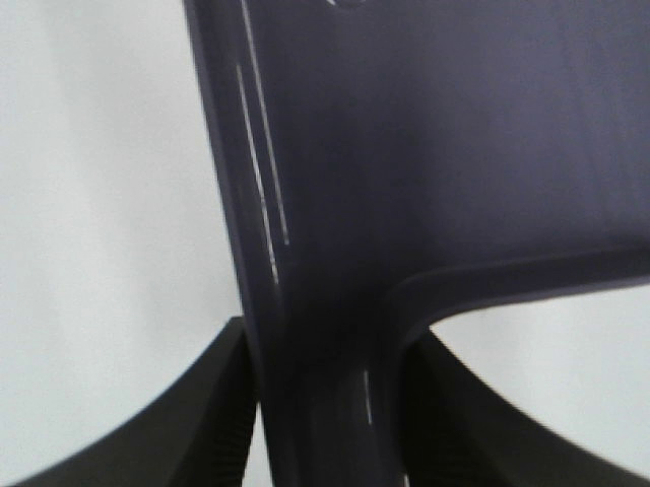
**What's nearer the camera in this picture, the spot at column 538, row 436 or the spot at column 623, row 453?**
the spot at column 538, row 436

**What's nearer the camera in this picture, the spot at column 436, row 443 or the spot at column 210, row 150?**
the spot at column 436, row 443

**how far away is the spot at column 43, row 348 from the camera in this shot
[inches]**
around 9 inches

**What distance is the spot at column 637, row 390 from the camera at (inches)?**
around 9 inches

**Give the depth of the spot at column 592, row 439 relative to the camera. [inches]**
around 9 inches

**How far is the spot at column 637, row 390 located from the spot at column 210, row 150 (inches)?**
around 9 inches

